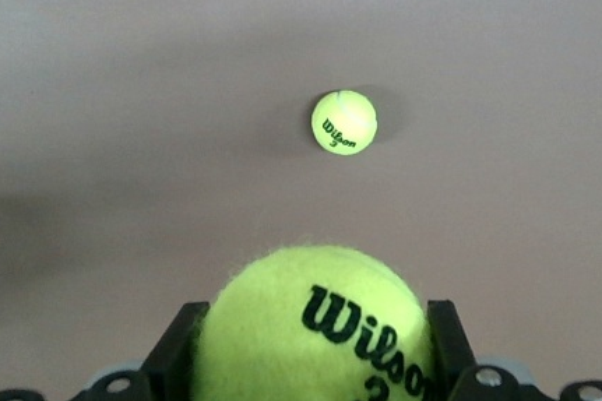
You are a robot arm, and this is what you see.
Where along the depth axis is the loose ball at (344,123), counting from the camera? Maybe 54.2 cm.
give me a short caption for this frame A black gripper holds a Wilson tennis ball while a second one sits on a plain grey-brown surface.
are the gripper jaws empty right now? No, there's a tennis ball between them.
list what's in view Two yellow-green Wilson tennis balls, black gripper jaws with metal fasteners, and a plain grey-brown surface.
